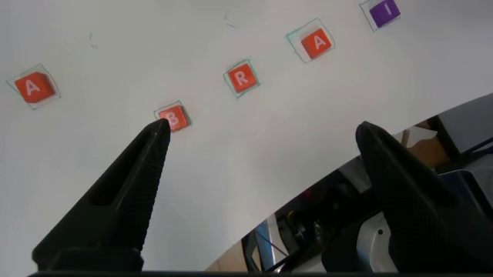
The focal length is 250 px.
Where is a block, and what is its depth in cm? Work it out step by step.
Position in the image: (316, 42)
Edges: (306, 50), (326, 37)
Span in pixels = sqrt((326 - 306)^2 + (50 - 37)^2) = 24 px
Physical span: about 3.3 cm
Depth = focal length * physical span / span in pixels = 250 * 3.3 / 24 = 34.4 cm
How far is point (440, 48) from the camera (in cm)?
38.1
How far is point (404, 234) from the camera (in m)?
0.088
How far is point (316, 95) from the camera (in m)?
0.363
